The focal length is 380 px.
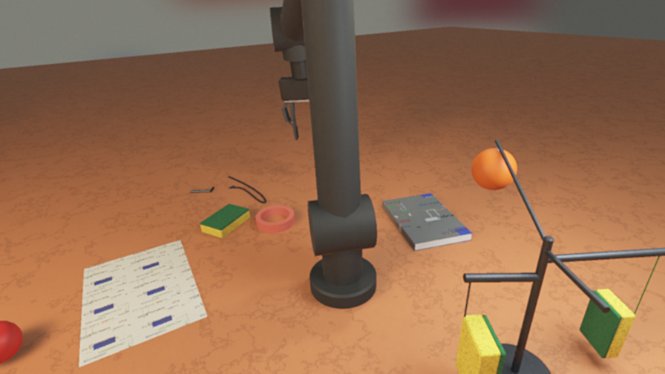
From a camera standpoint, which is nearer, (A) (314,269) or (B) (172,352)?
(B) (172,352)

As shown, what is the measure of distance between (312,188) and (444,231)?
44.0 cm

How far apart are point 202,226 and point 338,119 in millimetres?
543

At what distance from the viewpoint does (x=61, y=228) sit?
1.019 meters

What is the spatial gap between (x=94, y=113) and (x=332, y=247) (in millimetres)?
2051

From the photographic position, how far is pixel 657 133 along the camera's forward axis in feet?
4.788

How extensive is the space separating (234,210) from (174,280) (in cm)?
25.5

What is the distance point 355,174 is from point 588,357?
0.471 metres

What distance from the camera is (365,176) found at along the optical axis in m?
1.230

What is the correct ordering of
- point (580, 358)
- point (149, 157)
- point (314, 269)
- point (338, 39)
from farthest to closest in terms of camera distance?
point (149, 157), point (314, 269), point (580, 358), point (338, 39)

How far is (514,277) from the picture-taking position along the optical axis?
1.573 feet

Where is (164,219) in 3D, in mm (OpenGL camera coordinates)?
(-464, -89, -1041)

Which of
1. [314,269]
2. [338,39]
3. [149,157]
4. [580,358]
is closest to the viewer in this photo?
[338,39]

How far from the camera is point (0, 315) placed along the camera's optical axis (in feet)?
2.426

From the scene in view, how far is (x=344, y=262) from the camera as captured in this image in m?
0.694

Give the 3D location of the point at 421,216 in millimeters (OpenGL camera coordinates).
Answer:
(227, -75, -958)

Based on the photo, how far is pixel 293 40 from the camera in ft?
2.976

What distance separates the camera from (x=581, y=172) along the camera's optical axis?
118.4cm

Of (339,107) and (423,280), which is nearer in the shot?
(339,107)

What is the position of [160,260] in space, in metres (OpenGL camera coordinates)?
(-0.398, -0.171, -0.872)

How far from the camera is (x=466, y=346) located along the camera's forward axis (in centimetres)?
50.7

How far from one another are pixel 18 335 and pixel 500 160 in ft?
2.764

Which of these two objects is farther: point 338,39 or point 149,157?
point 149,157
